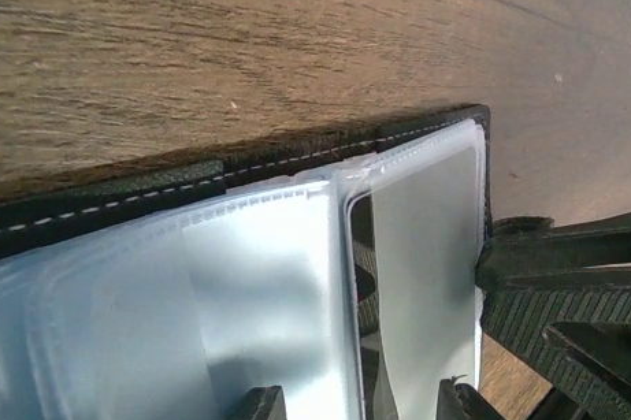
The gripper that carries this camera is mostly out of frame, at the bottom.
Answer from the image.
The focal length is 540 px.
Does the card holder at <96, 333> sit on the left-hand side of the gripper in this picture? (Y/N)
Y.
